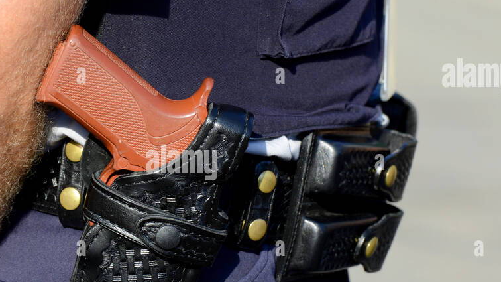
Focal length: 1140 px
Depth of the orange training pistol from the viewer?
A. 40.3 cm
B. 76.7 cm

B.

